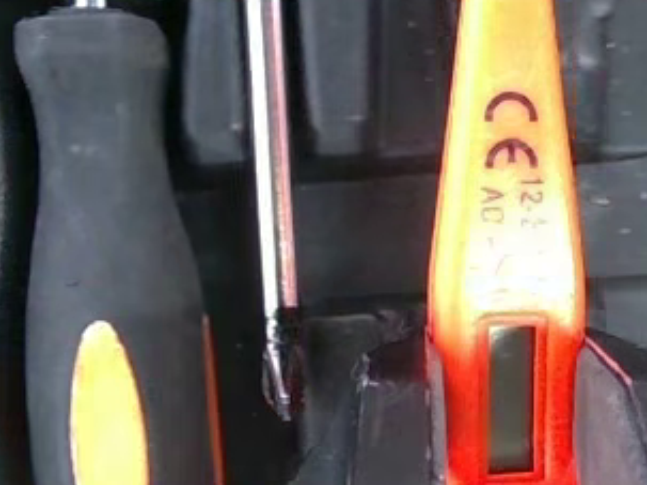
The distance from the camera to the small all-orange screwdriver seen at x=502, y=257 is 0.116 metres.
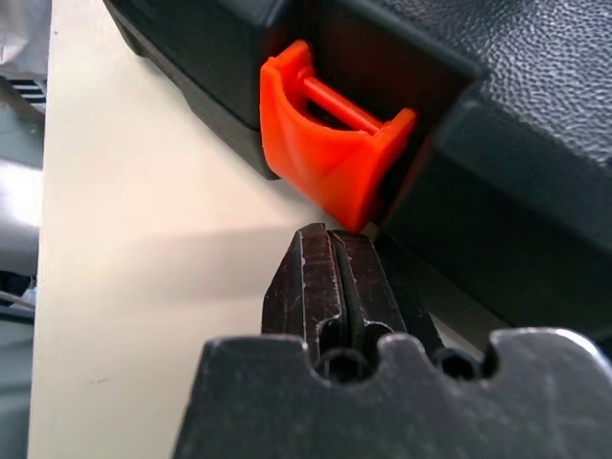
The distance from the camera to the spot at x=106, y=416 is 0.087 metres.
